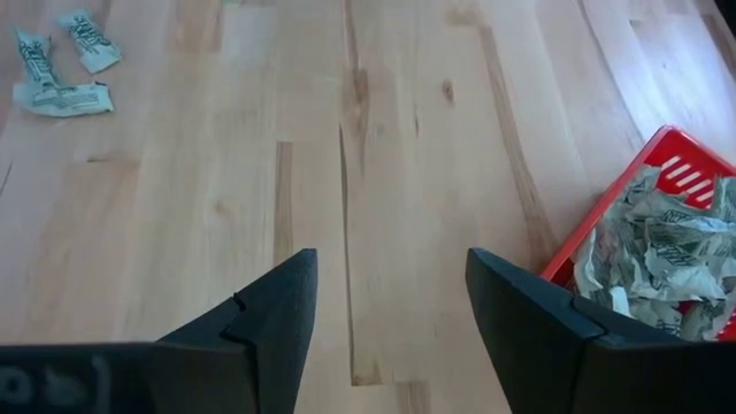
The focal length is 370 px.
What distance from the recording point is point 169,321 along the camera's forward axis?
207mm

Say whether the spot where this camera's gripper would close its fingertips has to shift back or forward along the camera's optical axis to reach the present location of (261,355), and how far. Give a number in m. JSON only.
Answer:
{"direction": "back", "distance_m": 0.046}

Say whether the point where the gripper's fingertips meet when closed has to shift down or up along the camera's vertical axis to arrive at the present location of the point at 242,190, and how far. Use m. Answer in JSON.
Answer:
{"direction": "up", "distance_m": 0.028}

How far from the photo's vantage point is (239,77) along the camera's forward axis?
0.894 ft

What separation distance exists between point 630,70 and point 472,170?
178mm

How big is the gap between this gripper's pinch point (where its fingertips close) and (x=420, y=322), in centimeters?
12.2

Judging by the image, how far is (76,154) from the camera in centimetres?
23.9

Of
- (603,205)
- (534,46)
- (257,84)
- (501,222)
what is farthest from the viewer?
(534,46)

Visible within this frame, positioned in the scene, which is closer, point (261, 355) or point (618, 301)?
point (261, 355)

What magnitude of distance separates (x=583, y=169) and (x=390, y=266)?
0.526 feet

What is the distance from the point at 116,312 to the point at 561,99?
1.101 feet

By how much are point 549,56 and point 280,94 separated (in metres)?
0.220

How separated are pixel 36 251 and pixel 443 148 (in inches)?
10.21

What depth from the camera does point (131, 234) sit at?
8.79 inches

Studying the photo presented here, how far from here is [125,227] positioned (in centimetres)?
22.5

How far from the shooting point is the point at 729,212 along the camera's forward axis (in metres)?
0.200

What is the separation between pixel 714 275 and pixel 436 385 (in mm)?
162

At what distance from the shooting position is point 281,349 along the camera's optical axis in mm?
73

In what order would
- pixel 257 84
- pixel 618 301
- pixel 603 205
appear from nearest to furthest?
pixel 618 301, pixel 603 205, pixel 257 84

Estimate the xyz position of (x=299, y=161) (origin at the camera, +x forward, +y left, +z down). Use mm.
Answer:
(251, 44, -30)

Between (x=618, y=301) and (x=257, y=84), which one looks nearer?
(x=618, y=301)

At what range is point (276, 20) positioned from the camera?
11.66 inches

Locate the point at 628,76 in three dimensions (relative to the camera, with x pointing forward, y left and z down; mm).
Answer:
(307, -217, -107)

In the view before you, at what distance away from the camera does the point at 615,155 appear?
275 millimetres

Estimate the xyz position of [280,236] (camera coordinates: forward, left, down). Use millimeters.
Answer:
(231, 53, 19)

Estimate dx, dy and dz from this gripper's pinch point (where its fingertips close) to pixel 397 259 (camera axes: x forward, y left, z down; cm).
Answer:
(12.3, -0.9, 1.5)

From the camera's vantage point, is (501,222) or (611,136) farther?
(611,136)
